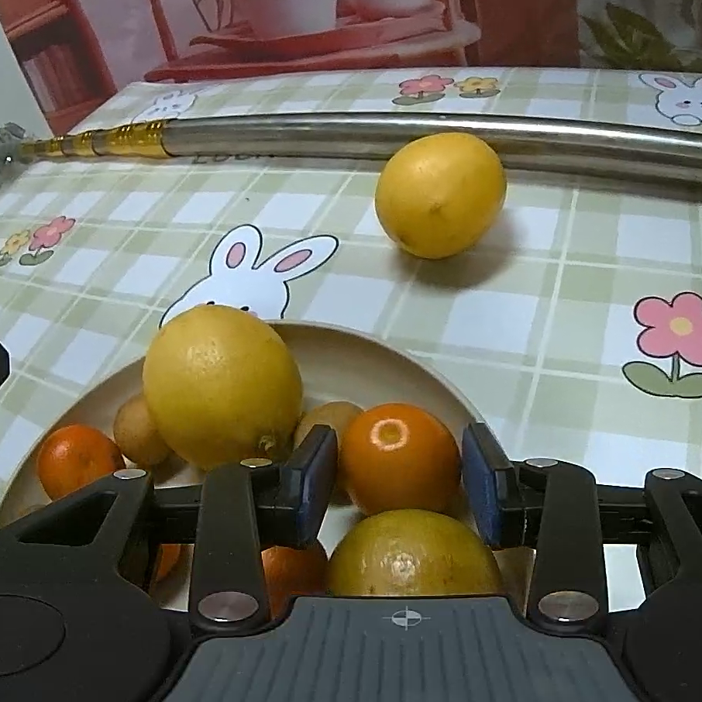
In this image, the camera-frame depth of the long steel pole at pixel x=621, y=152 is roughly 26.8 cm.
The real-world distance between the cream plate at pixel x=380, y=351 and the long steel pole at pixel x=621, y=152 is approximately 16.4 cm.
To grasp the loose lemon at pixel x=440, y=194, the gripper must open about 6.0 cm.
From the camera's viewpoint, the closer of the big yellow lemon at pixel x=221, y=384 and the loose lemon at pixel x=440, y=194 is the big yellow lemon.
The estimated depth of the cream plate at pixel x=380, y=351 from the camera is 19.9 cm.
